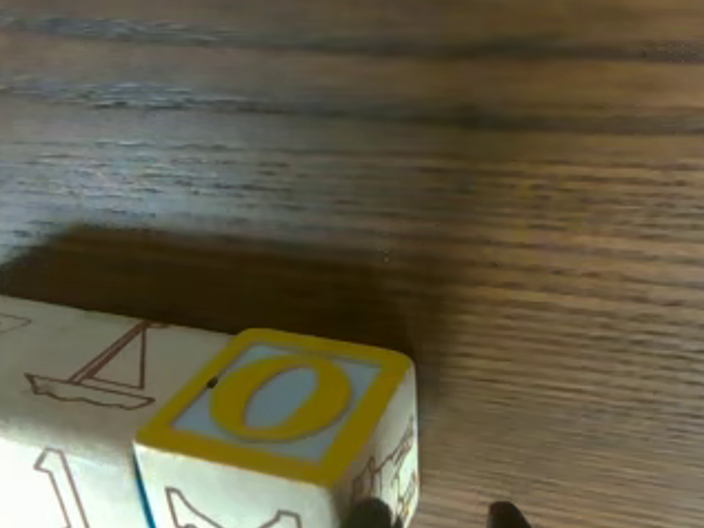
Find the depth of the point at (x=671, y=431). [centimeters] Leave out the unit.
10.0
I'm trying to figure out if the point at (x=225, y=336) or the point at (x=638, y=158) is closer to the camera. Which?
point at (x=638, y=158)
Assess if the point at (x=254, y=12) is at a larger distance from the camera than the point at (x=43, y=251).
nope
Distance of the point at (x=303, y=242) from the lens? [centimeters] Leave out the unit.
11.1
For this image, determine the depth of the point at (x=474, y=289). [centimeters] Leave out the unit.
10.3
